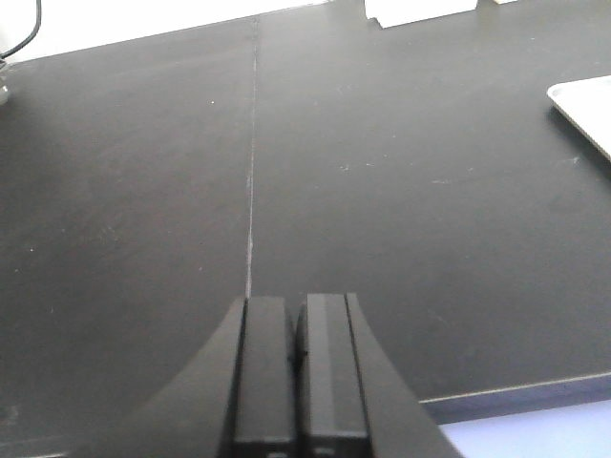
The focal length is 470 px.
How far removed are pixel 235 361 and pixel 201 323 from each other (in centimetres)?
21.2

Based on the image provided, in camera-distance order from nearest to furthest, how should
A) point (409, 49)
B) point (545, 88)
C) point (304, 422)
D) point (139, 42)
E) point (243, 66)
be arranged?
1. point (304, 422)
2. point (545, 88)
3. point (409, 49)
4. point (243, 66)
5. point (139, 42)

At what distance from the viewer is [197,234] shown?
36.3 centimetres

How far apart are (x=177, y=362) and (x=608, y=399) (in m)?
0.224

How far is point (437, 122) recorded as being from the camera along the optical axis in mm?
429

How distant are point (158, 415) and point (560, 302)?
0.815ft

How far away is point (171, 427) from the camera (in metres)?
0.068

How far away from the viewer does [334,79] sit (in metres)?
0.547

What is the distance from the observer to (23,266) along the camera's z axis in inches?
14.59

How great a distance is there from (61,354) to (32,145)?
0.351 meters

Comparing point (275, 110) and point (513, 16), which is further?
point (513, 16)

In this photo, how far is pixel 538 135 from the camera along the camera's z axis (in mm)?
383

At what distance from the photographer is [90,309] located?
0.319 meters

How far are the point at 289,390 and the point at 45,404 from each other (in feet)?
0.795

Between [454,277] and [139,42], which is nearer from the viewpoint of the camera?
[454,277]

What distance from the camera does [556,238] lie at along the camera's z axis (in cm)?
29.4

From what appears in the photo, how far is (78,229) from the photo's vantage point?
39.8cm

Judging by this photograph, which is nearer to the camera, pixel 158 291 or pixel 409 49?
pixel 158 291

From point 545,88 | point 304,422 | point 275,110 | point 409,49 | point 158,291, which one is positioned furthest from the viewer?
point 409,49

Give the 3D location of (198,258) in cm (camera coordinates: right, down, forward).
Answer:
(-7.1, 3.6, 34.1)

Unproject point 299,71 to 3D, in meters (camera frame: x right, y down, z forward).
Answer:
(0.005, -0.173, 0.589)

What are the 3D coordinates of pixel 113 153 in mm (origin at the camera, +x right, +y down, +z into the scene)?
(-193, -59, 501)

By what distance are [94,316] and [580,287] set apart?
296 millimetres
